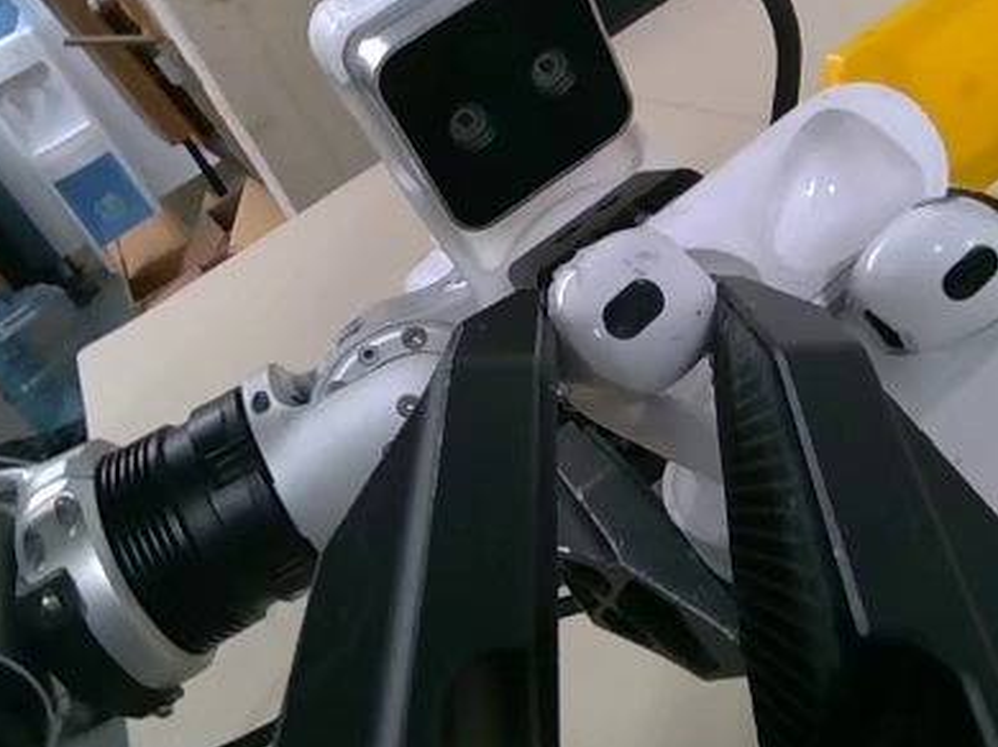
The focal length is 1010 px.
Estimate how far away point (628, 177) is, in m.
0.19
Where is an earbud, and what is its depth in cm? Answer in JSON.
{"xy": [937, 277], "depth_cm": 12.6}
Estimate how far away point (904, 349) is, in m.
0.13
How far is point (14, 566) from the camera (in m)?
0.23
